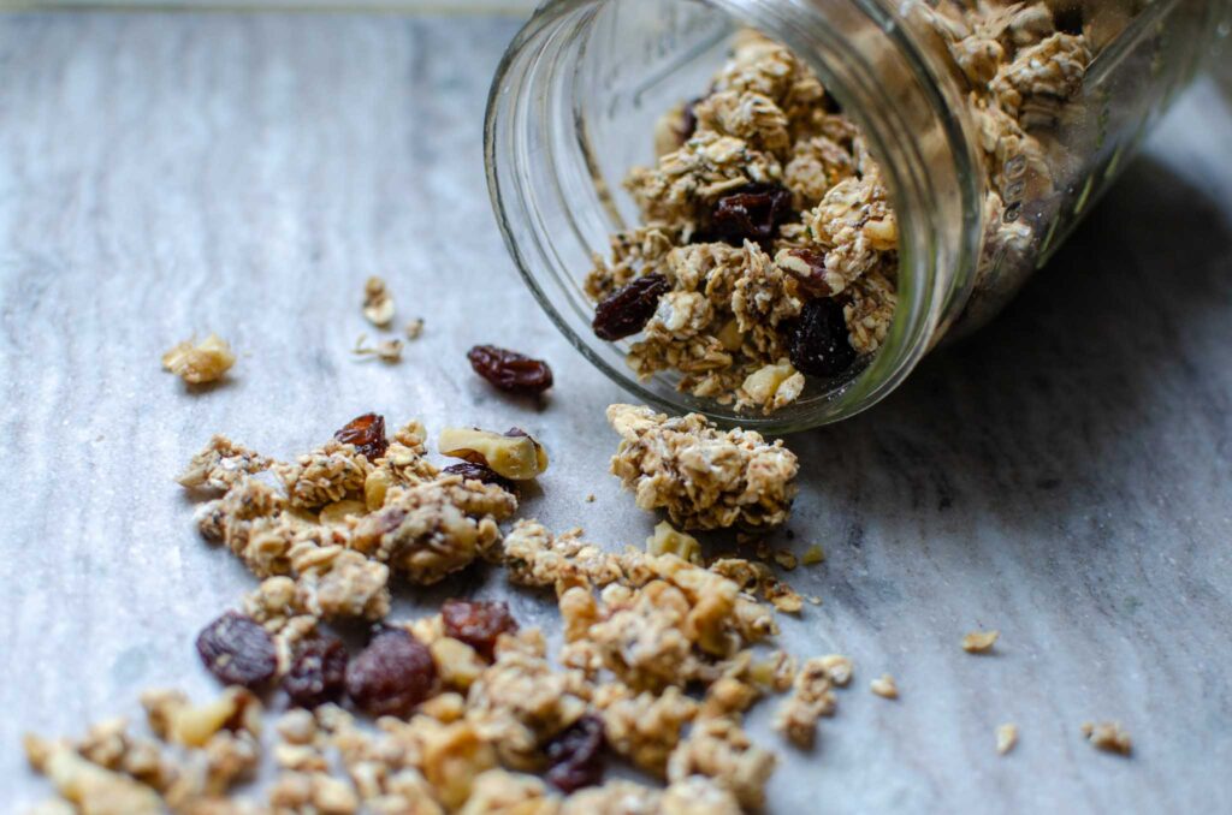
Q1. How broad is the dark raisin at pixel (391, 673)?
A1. 10 millimeters.

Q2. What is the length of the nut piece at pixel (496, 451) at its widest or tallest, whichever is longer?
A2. 17 millimeters.

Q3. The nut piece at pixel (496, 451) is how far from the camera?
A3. 295 millimeters.

